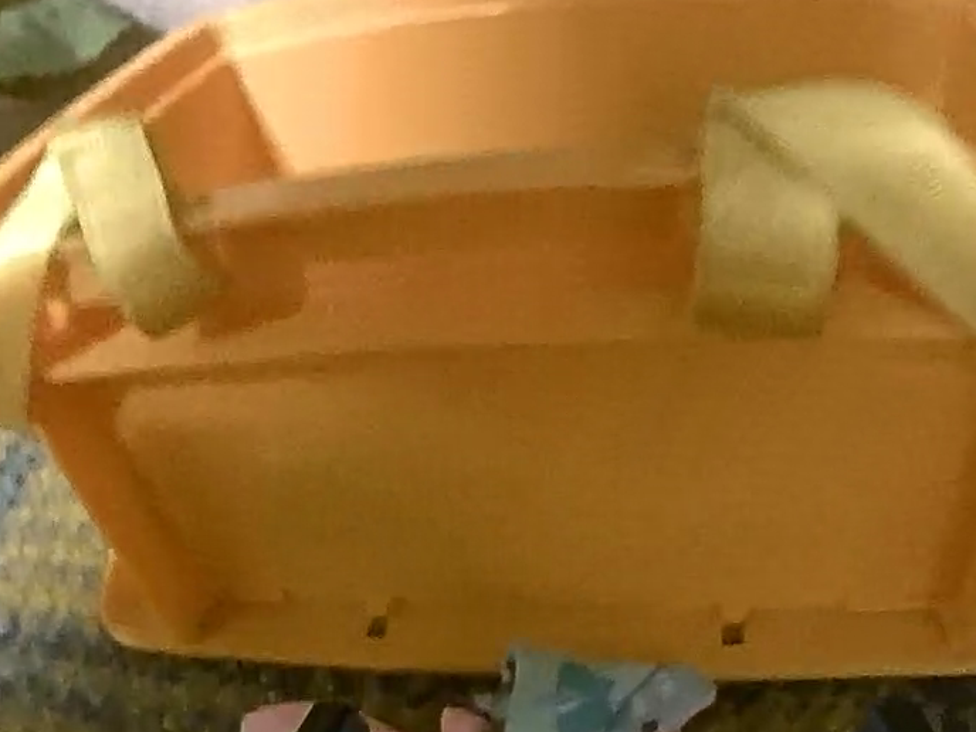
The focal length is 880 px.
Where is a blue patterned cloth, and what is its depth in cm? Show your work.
Pixel: (597, 702)
Edge pixels: (480, 710), (702, 710)
Apparent span = 702 − 480 = 222 px
Actual span ≈ 5.0 cm
Distance = focal length × actual span / apparent span = 880 × 5.0 / 222 = 19.8 cm
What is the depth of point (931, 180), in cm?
10.7
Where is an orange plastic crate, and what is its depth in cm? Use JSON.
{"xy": [597, 439], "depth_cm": 17.6}
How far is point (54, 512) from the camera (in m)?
0.292
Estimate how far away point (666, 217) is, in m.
0.126
